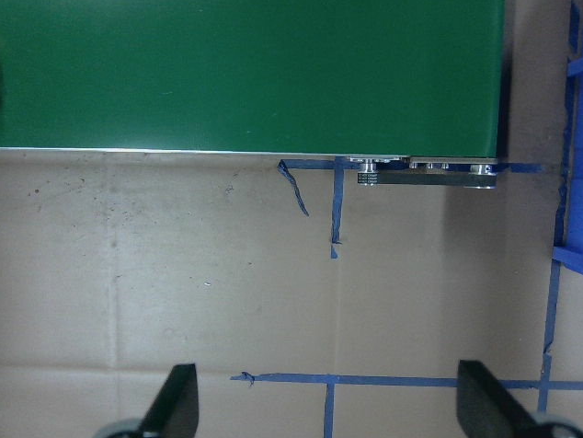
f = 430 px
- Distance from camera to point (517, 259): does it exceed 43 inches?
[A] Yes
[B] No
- B
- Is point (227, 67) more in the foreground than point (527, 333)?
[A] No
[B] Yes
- B
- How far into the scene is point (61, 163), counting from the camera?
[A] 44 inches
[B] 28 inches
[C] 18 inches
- C
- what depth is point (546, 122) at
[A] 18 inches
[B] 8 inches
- A
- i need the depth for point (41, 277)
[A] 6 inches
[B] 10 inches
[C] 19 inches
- C
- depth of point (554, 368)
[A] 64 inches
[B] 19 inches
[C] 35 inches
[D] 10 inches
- B
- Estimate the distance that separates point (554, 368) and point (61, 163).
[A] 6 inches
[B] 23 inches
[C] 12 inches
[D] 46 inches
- B
